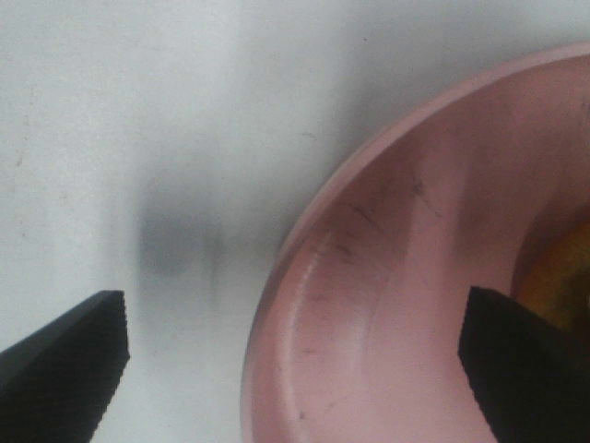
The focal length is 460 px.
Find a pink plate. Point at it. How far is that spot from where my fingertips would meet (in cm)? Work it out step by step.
Where the fingertips would meet: pixel (296, 322), depth ~ 12.0 cm
Pink plate: pixel (445, 207), depth ~ 15.4 cm
Forward = object depth - fingertip depth = 15.4 - 12.0 = 3.4 cm
Right of the fingertips ~ 5.0 cm
Down from the fingertips ~ -3.0 cm
Straight-line distance = sqrt(forward**2 + right**2 + down**2) = sqrt(3.4**2 + 5.0**2 + (-3.0)**2) = 6.7 cm
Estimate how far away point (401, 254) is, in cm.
15.7
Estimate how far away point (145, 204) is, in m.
0.144
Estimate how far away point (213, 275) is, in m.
0.153
